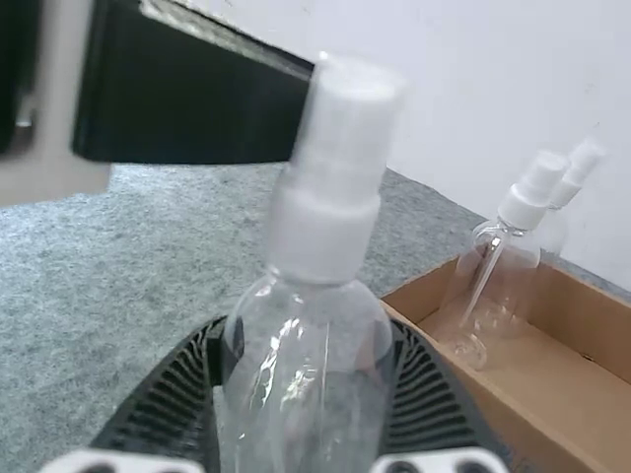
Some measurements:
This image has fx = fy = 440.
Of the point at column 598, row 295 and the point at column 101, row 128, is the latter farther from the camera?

nope

